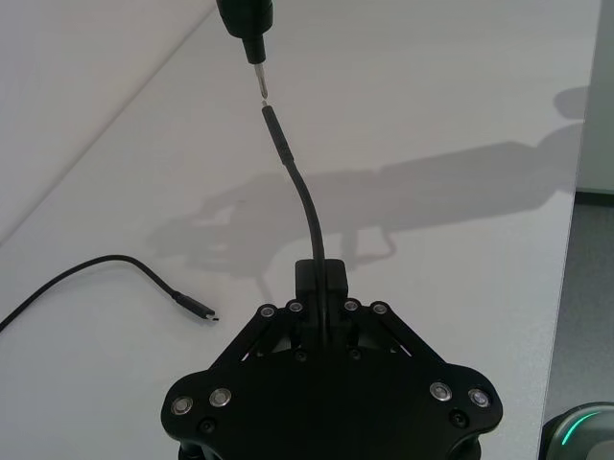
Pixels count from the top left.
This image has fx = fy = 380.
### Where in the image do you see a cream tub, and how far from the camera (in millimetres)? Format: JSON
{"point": null, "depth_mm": null}

### Where in the image can you see the desk? Format: JSON
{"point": [432, 115]}

